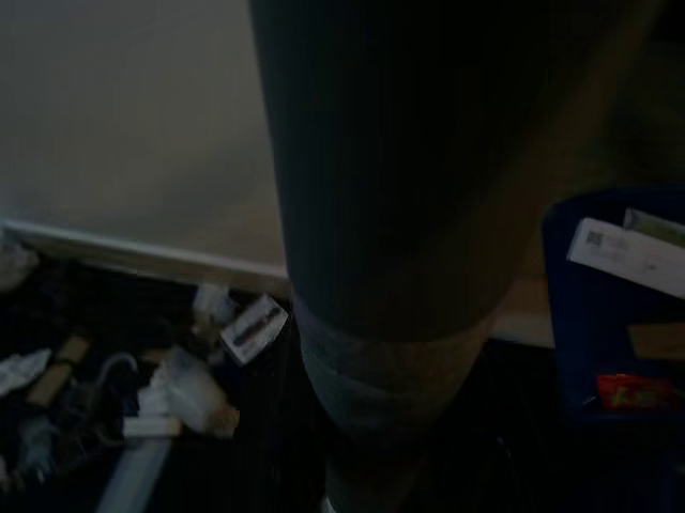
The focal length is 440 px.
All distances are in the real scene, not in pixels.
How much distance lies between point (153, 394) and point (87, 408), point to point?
4.3 in
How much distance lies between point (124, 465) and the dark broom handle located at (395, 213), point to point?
30.6 in
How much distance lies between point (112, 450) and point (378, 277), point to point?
30.9 in
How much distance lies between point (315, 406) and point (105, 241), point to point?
34.7 in
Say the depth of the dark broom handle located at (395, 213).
1.8 in
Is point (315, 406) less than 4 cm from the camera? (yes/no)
no
